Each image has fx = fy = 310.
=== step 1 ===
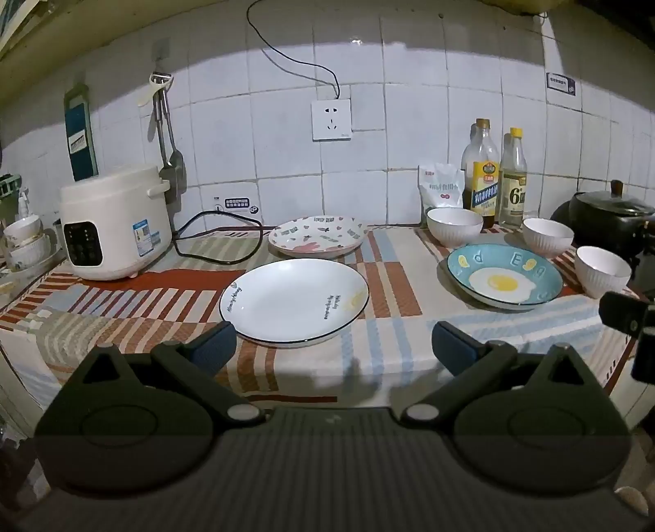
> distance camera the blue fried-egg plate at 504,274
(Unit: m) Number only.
0.455
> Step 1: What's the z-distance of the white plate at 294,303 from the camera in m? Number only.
0.430
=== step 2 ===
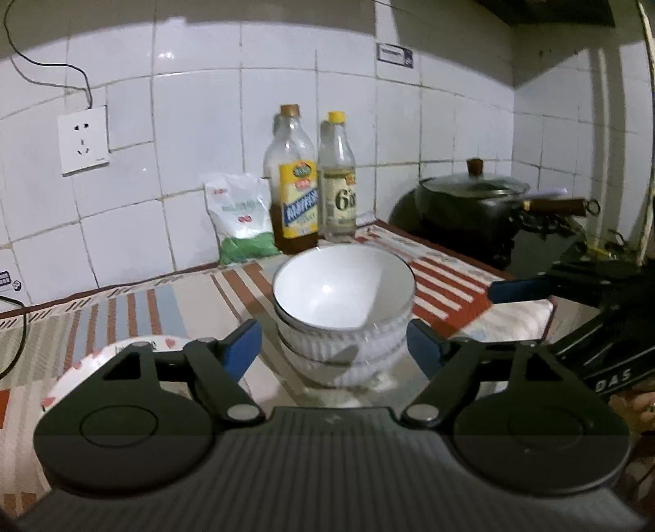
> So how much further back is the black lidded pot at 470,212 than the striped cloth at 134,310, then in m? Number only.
0.176
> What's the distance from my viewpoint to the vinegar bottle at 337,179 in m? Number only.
0.550
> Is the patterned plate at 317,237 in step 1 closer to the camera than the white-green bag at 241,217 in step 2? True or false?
false
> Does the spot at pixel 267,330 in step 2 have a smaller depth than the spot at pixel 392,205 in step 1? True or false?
true
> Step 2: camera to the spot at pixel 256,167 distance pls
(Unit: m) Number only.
0.522
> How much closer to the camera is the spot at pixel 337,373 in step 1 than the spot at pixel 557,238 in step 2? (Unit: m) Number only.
0.420
